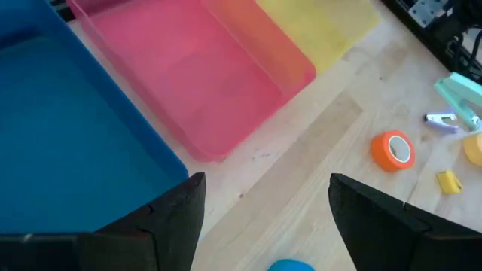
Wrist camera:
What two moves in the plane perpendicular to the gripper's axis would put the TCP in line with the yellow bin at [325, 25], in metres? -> right by 0.141 m, then up by 0.099 m
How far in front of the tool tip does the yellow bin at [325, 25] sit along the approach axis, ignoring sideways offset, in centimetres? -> 39.6 cm
